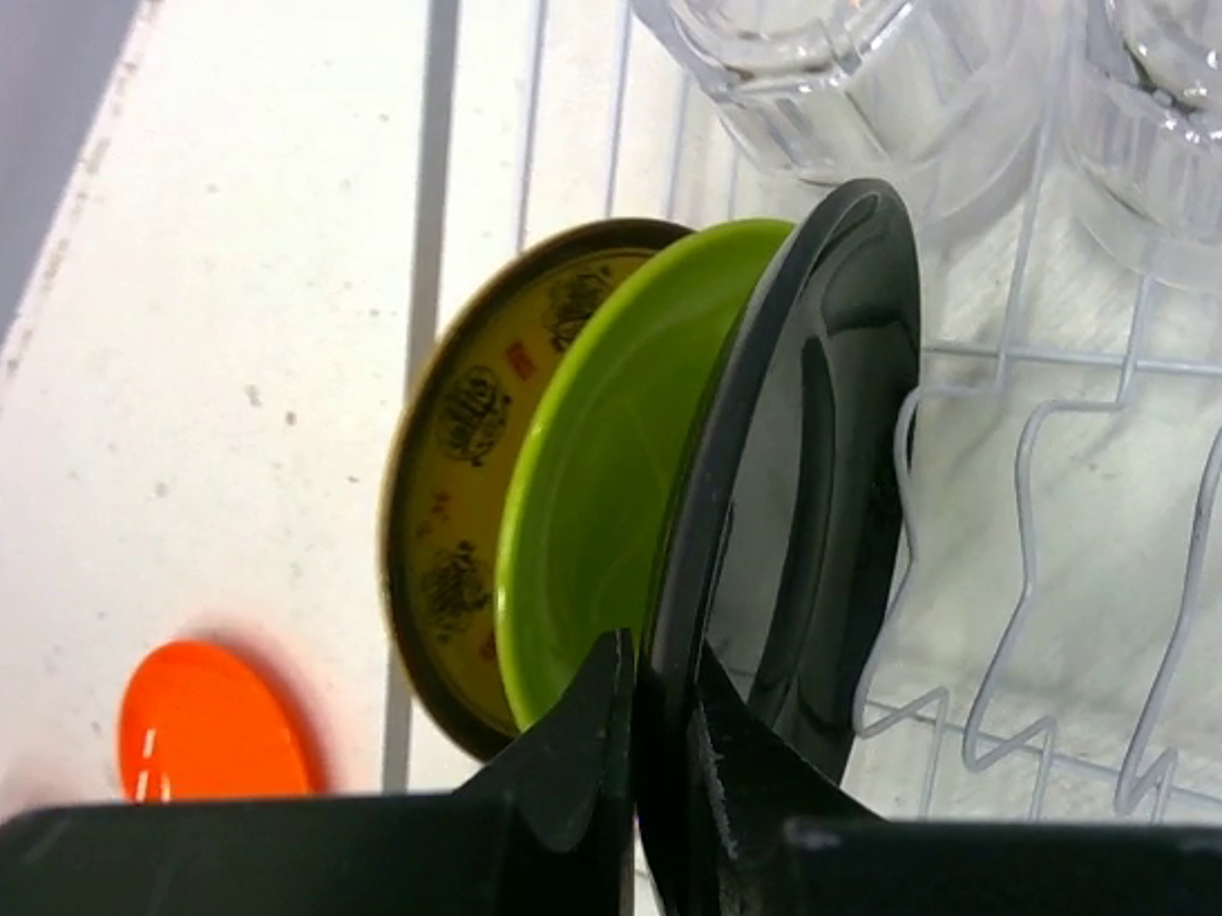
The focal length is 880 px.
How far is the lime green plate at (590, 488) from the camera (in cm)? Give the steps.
Physical span ≈ 10.5 cm
Edges: (516, 718), (694, 236)
Apparent span = √((694 − 516)² + (718 − 236)²) = 514 px
Distance = focal length × physical span ÷ apparent span = 880 × 10.5 ÷ 514 = 18.0 cm
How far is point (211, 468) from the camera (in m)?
0.43
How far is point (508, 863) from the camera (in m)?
0.04
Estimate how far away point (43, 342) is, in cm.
49.2
